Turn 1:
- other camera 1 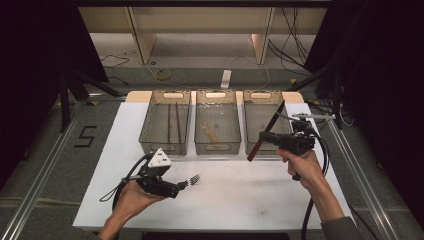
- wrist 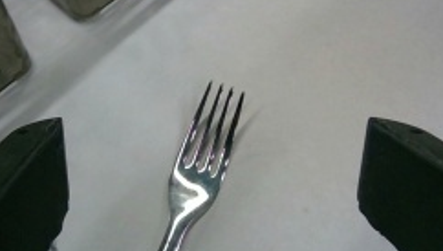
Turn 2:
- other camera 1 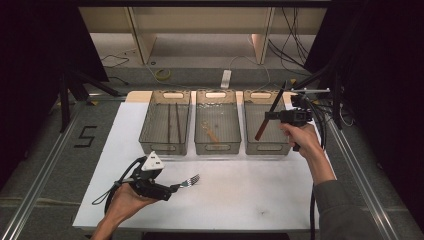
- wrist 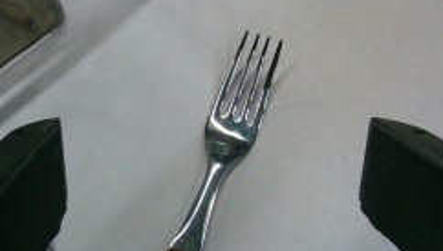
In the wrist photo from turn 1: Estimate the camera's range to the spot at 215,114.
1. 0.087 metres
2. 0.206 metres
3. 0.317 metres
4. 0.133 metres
2

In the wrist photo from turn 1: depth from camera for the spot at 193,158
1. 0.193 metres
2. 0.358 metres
1

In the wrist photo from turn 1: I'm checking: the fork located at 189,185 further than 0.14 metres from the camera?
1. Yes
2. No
1

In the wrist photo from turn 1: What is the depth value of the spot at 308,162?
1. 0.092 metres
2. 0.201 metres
2

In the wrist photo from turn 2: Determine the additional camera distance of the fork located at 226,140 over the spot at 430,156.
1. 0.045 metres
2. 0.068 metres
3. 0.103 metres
3

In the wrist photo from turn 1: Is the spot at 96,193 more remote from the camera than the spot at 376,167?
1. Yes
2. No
1

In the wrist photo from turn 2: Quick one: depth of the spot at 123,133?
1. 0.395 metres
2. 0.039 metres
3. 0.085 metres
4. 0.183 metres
4

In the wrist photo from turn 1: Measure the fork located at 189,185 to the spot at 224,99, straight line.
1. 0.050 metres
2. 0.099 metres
1

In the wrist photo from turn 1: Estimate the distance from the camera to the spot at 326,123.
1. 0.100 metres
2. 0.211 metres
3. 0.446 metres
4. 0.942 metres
2

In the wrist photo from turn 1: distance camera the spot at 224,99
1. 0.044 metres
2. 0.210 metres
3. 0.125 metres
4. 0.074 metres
2

